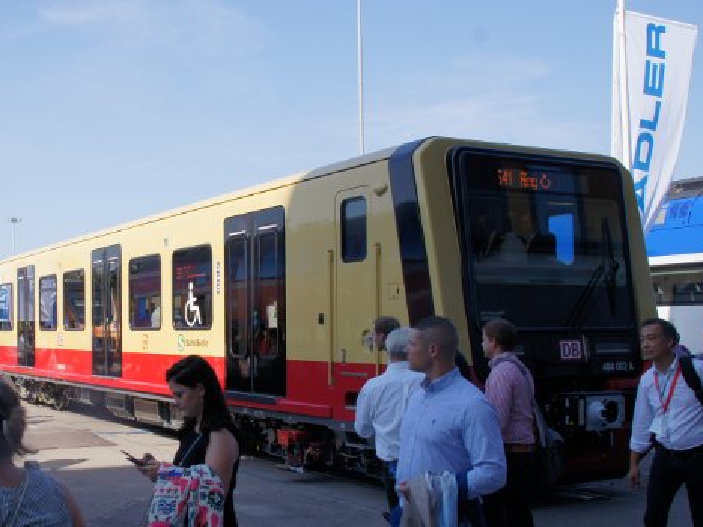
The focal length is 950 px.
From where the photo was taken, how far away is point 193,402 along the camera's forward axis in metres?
3.74

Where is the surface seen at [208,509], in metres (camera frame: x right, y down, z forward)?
(-0.52, 0.90, 3.47)

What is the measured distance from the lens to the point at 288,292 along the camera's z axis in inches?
395

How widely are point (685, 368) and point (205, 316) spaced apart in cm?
714

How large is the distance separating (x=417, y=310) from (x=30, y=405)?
1469 cm

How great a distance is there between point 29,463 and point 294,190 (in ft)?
23.2

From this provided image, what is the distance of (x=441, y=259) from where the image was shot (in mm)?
8084

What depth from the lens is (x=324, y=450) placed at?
1033 centimetres

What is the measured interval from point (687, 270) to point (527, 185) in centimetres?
862

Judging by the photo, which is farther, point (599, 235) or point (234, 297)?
point (234, 297)

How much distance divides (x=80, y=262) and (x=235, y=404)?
594 cm

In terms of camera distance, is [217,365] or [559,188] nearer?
[559,188]

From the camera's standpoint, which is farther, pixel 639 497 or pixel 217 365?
pixel 217 365

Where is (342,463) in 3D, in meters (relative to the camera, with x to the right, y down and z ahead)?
(-0.10, 2.27, 10.85)

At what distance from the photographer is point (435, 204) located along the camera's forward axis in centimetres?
819

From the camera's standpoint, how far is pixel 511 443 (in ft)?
20.8

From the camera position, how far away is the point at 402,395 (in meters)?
5.84

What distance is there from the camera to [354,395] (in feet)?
29.7

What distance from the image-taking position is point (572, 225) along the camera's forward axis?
9.06 m

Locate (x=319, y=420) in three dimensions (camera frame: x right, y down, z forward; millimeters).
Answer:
(-313, 1562, 9458)

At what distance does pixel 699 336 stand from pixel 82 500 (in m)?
11.0
